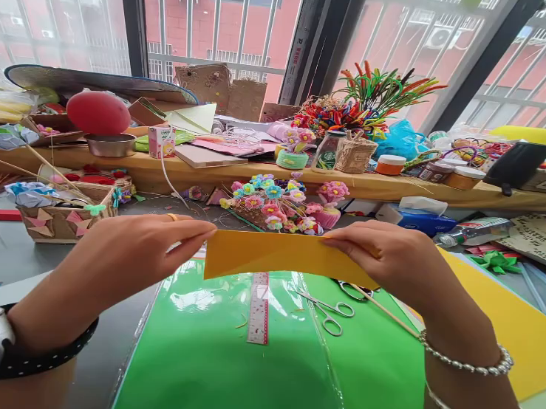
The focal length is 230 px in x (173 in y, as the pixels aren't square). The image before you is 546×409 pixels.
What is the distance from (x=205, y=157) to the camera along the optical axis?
523 millimetres

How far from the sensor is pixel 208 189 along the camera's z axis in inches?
24.23

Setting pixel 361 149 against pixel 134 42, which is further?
pixel 134 42

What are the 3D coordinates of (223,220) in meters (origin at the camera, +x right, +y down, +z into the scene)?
(-0.112, 0.047, 0.519)

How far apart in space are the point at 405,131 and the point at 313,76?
51.1cm

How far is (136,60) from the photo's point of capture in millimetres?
814

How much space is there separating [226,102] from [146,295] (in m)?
1.007

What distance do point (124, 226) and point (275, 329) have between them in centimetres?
26.7

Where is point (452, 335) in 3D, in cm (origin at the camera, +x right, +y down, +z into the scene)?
(11.6, 11.5, 17.7)

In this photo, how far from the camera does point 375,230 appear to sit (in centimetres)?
20.0

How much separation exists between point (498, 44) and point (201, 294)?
1504 mm

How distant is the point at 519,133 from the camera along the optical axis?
1227 mm

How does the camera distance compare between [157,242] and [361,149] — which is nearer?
[157,242]

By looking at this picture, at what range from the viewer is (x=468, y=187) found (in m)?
0.623

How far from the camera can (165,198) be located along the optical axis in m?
0.551

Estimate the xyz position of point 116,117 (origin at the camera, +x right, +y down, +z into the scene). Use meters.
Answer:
(-0.321, -0.238, 0.433)

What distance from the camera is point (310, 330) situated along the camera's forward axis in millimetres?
318

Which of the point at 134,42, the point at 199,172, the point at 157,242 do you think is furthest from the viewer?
the point at 134,42

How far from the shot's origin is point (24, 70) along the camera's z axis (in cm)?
58.0

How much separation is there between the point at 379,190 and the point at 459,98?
908 mm

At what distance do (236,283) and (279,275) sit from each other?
74 mm

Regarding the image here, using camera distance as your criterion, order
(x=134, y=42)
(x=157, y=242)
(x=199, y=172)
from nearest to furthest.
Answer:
(x=157, y=242) < (x=199, y=172) < (x=134, y=42)
